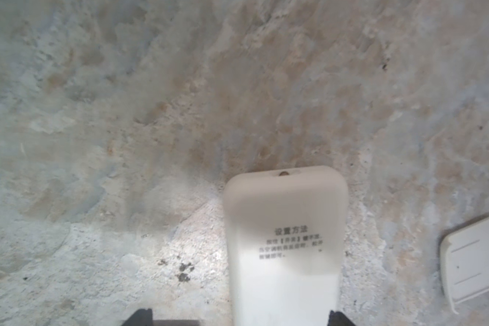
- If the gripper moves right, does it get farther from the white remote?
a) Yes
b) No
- b
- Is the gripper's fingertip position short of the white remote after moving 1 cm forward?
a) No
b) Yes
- b
